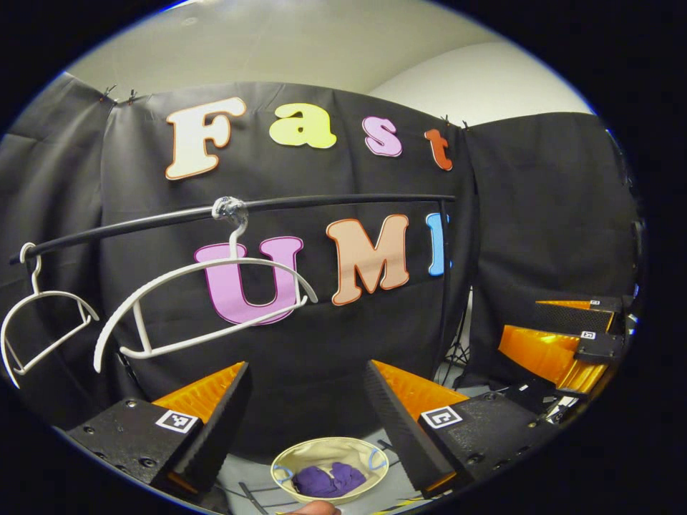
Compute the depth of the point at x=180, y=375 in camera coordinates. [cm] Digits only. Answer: 47.1
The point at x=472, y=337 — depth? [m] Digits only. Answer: 1.167
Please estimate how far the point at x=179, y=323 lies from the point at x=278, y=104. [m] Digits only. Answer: 0.865
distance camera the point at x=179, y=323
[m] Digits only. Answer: 0.489
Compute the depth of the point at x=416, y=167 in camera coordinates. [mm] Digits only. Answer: 830
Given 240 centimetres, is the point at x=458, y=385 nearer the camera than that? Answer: yes
